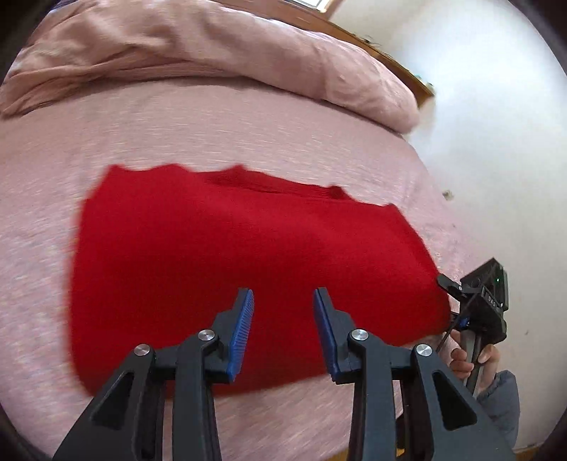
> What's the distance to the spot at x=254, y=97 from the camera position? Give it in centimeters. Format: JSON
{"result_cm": 34.6}
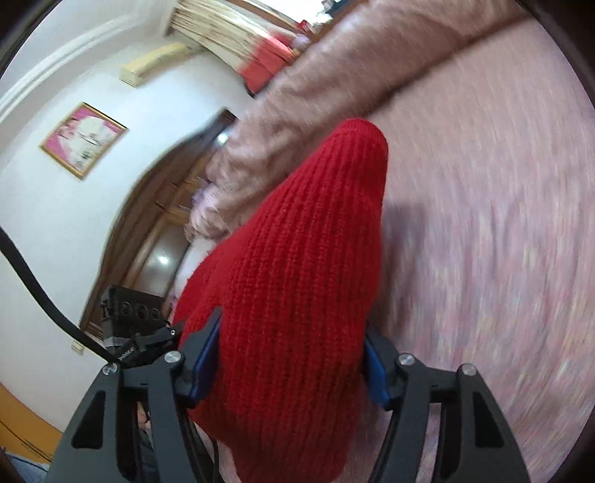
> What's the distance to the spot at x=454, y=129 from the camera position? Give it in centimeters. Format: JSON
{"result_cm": 17.0}
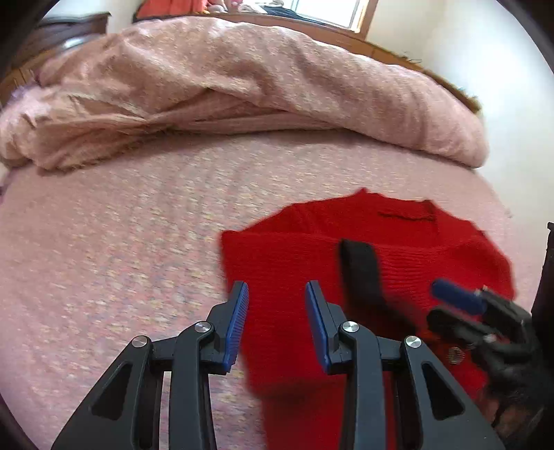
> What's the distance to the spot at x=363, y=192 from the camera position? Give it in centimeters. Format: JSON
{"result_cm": 26.8}
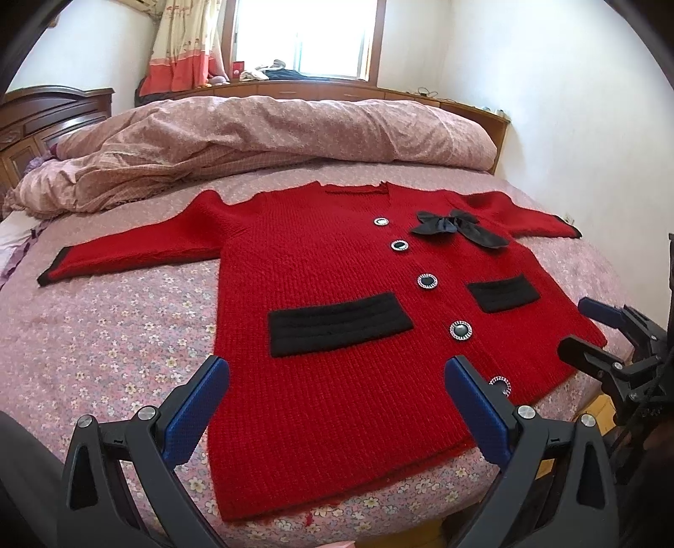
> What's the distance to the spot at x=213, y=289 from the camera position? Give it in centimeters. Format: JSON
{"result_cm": 23.6}
